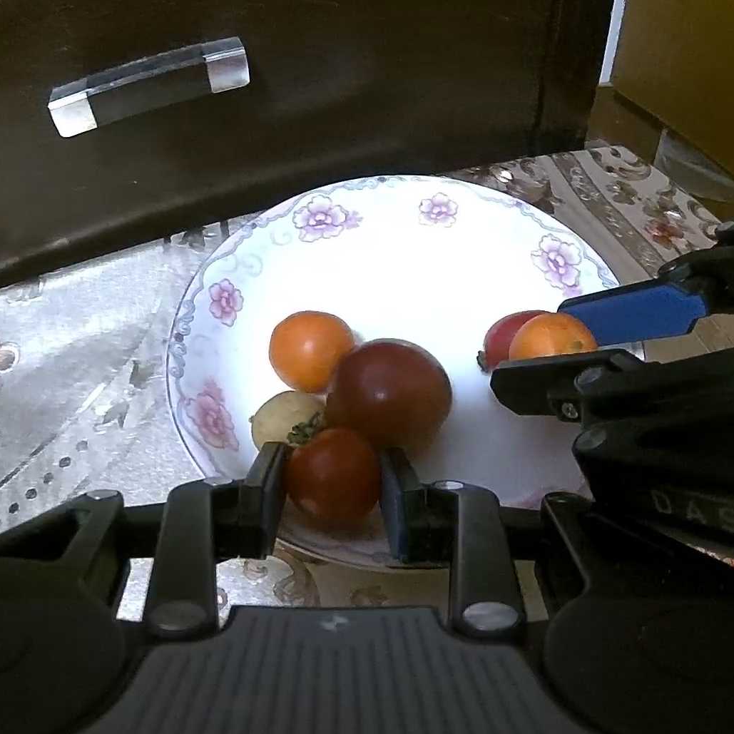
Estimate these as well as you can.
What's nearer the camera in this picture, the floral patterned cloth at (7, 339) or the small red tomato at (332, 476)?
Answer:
The small red tomato.
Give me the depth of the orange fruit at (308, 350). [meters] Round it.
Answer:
0.18 meters.
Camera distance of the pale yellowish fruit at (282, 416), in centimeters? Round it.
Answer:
17 centimeters.
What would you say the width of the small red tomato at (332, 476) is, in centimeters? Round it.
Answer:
3 centimeters.
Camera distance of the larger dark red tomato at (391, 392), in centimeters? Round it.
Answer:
16 centimeters.
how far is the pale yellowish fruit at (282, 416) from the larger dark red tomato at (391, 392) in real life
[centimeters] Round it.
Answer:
4 centimeters.
